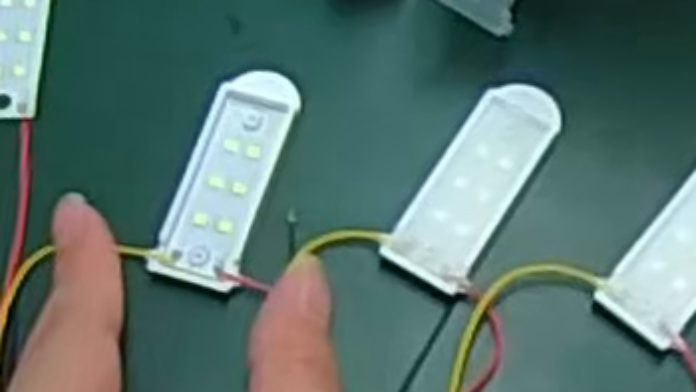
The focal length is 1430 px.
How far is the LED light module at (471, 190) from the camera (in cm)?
34.4
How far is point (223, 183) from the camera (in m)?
0.342
